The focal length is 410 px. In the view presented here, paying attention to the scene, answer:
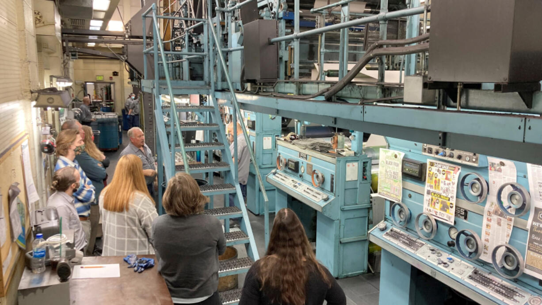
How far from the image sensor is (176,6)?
11.3 meters

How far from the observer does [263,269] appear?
2.35 meters

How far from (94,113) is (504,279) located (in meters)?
14.5

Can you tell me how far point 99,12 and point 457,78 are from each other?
7.51 meters

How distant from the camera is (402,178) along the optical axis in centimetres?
449

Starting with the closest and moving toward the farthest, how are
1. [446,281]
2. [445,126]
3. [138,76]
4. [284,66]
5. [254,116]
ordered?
[445,126] → [446,281] → [284,66] → [254,116] → [138,76]

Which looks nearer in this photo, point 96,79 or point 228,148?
point 228,148

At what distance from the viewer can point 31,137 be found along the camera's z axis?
161 inches

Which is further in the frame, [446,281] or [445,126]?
[446,281]

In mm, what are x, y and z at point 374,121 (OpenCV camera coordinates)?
(729, -217, 2910)

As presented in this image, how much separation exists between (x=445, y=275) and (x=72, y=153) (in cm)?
441

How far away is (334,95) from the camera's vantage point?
355 centimetres

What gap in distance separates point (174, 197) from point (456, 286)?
99.5 inches

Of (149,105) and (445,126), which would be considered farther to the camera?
(149,105)

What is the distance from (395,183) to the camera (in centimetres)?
461

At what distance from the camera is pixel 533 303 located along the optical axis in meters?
3.09

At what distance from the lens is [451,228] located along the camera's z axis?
3.94m

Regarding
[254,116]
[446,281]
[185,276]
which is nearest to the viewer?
[185,276]

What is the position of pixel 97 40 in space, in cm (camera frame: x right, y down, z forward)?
(-441, -284, 1056)

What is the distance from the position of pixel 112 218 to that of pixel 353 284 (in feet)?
12.0

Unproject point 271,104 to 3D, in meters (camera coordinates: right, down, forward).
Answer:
(0.01, -0.50, 4.34)

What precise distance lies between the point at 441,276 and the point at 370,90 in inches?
71.9

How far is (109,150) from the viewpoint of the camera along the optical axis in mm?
15008
